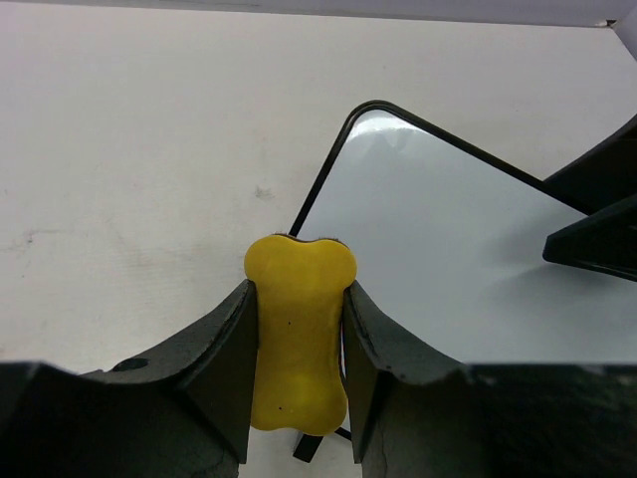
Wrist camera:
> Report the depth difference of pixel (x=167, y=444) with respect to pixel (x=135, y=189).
-28.3 cm
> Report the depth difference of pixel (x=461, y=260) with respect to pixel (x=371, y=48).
-24.4 cm
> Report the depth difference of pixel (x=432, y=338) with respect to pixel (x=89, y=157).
-8.5 cm
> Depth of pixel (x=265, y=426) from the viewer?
13.8 cm
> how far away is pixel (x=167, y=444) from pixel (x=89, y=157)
35.6 cm
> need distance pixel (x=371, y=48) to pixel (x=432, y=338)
38.6 cm
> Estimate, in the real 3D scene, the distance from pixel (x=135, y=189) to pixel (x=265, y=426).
27.3 cm
